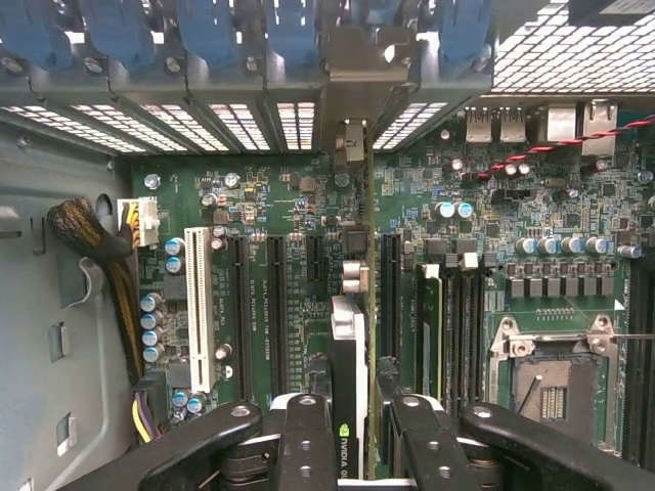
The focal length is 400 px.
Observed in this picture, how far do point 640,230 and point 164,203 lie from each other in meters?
0.265

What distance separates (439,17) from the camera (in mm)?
96

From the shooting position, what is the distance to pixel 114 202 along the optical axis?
0.205 m

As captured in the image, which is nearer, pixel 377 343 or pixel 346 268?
pixel 346 268

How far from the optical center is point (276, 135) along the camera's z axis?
0.546 feet

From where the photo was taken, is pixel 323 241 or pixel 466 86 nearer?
pixel 466 86

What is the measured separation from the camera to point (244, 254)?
0.707 feet

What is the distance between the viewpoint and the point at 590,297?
0.747 ft

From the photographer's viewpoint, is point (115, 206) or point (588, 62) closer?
point (588, 62)

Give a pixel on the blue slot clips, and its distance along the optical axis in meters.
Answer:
(291, 30), 0.094 meters

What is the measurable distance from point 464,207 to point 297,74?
139mm

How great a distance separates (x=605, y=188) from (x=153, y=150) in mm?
243

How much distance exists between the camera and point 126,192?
0.711ft

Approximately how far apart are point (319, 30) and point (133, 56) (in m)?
0.046

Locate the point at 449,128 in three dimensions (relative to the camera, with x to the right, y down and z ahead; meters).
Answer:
(0.063, -0.063, 0.206)

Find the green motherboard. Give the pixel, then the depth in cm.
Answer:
[513, 234], 22.3 cm

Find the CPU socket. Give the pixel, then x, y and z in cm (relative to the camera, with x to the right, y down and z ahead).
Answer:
(557, 377), at (13.2, 7.3, 22.9)

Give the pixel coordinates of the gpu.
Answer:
[348,338]

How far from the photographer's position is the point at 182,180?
213 millimetres

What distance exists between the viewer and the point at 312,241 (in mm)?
216

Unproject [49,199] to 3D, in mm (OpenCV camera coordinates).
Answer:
(-107, -20, 155)
